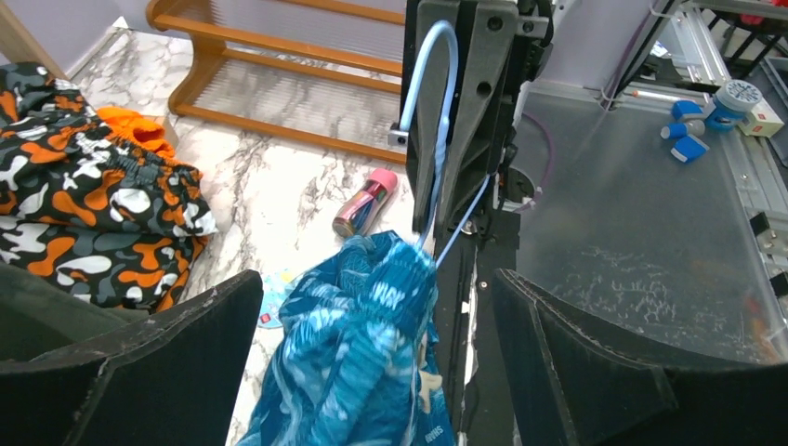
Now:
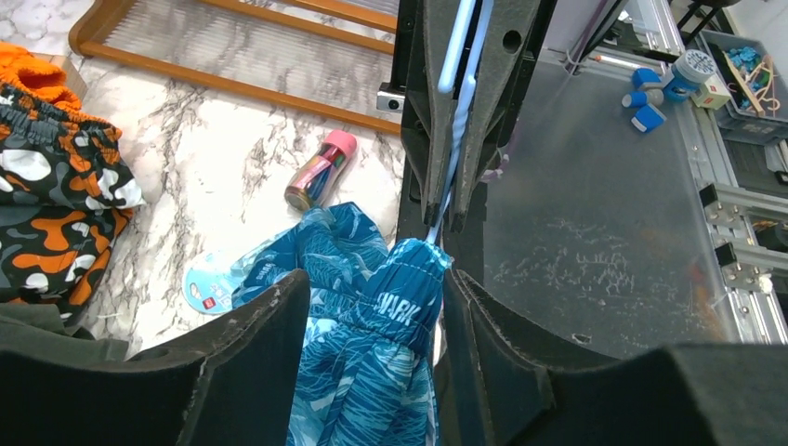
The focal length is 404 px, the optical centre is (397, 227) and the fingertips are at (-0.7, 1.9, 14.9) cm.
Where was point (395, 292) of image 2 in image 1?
[386, 283]
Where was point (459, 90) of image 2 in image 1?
[437, 128]
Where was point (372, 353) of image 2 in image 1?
[364, 328]
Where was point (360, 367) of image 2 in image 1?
[354, 338]
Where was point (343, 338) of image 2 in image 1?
[345, 321]
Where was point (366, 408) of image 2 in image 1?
[356, 369]
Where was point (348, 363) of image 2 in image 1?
[346, 336]
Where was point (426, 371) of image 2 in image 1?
[409, 350]
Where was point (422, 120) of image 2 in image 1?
[417, 152]
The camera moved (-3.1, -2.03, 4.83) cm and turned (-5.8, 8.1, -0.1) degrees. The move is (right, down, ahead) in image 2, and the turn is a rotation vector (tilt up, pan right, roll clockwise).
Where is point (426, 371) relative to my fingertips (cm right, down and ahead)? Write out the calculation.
In image 1: (409, 350)
Lens distortion: small
Corrected for the turn = (409, 350) rotated by (5.8, -8.1, 0.1) degrees = (352, 307)
Shift in x = 352 - 426 = -74 px
Pixels from centre = 352 - 397 = -45 px
Depth = (focal length × move right - pixels from centre × move ahead) / shift = (404 × (-3.1) - (-45) × 4.83) / (-74) = (-1252.4 - (-217.35)) / (-74) = -1035.05 / (-74) = 14.0 cm
Right of the camera = (x - centre x) × depth / focal length = (426 - 397) × 14.0 / 404 = 1.0 cm
Down from the camera = (y - centre y) × depth / focal length = (371 - 227) × 14.0 / 404 = 5.0 cm
From the fingertips = (right, down, depth) - fingertips = (1.0, 5.0, 14.0) - (-0.7, 1.9, 14.9) = (1.7, 3.1, -0.9) cm
If I closed now, would that point be between the fingertips? maybe
